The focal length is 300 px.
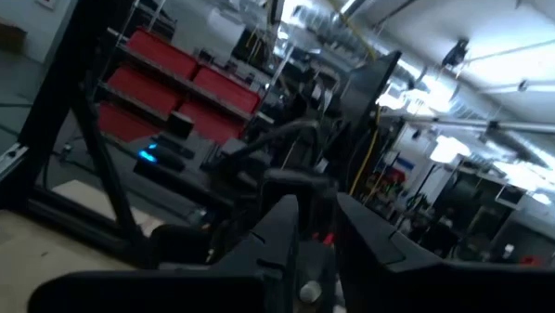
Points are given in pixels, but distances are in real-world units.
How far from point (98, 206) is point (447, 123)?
501.2 cm

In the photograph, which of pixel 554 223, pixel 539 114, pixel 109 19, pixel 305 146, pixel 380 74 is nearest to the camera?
pixel 305 146

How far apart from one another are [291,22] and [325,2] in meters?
0.553

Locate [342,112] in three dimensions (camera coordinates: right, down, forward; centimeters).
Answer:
(21.6, -14.6, 100.6)

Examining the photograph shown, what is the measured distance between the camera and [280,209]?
8.9 cm

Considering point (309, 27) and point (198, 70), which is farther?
point (309, 27)

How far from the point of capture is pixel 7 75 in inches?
131.12

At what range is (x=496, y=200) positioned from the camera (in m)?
4.507

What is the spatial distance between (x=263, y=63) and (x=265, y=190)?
392.4 centimetres

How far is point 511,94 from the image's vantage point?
3.914m

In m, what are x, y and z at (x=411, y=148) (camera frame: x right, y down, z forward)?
(2.199, -0.137, 4.901)

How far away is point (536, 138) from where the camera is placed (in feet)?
13.633

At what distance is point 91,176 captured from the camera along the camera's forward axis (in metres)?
2.314

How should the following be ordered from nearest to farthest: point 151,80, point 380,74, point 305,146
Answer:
point 305,146 < point 380,74 < point 151,80

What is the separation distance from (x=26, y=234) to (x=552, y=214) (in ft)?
19.949

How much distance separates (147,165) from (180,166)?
0.089m

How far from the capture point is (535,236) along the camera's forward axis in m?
4.432

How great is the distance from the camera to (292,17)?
417.6 centimetres

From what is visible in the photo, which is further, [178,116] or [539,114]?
[539,114]

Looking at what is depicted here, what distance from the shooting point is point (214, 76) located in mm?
2324

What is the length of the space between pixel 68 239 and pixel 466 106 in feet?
16.322

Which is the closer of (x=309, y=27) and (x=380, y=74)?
(x=380, y=74)

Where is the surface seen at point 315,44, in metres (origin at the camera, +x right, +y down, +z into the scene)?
(0.554, -1.653, 4.415)
